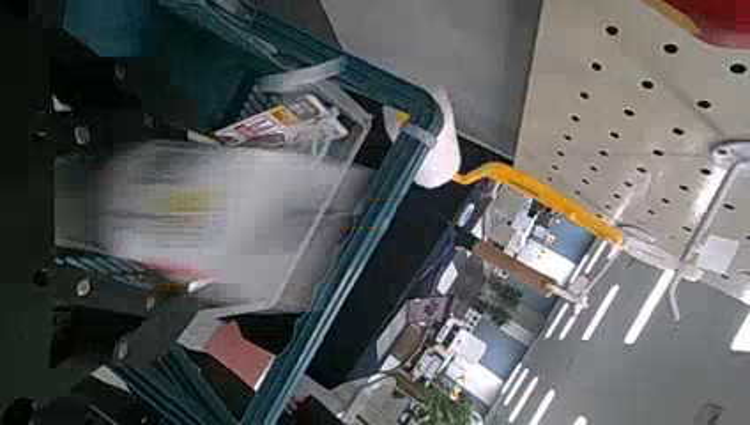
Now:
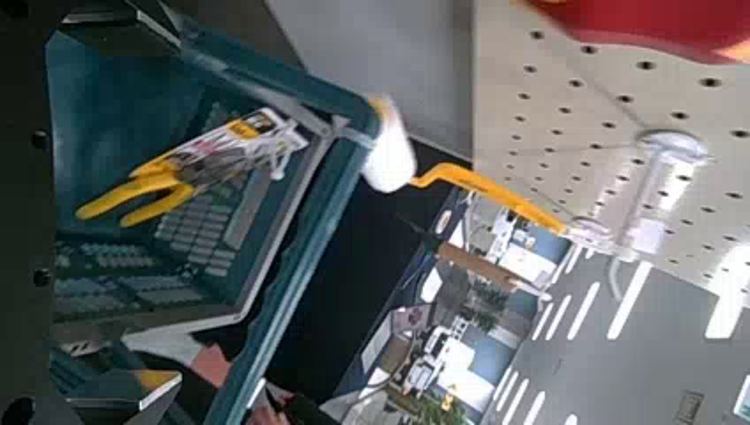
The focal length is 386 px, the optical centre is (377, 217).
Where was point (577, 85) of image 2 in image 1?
[649, 87]
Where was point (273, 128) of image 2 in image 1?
[315, 115]
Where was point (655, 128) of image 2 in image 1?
[735, 137]
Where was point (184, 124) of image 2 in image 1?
[222, 106]
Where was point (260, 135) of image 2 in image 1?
[302, 122]
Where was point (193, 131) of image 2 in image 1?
[231, 114]
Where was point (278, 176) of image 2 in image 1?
[316, 164]
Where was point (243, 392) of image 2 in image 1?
[285, 389]
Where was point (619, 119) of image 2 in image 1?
[693, 126]
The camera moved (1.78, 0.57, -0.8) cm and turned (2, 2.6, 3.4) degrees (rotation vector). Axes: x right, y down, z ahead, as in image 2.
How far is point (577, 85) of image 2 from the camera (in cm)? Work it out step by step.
Match in image 1: (649, 87)
Lens distortion: small
Corrected for the turn = (649, 87) rotated by (-2, -2.6, -3.4) degrees = (613, 91)
Shift in x = 613 − 577 = 36 px
Pixels from centre = 613 − 377 = 236 px
Depth = (focal length × move right − pixels from centre × move ahead) / shift = (386 × 1.78 − 236 × (-0.8)) / 36 = (687.08 − (-188.8)) / 36 = 875.88 / 36 = 24.3 cm
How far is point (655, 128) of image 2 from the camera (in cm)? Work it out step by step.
Match in image 1: (735, 137)
Lens distortion: small
Corrected for the turn = (735, 137) rotated by (-2, -2.6, -3.4) degrees = (697, 134)
Shift in x = 697 − 655 = 42 px
Pixels from centre = 697 − 377 = 320 px
Depth = (focal length × move right − pixels from centre × move ahead) / shift = (386 × 1.78 − 320 × (-0.8)) / 42 = (687.08 − (-256)) / 42 = 943.08 / 42 = 22.5 cm
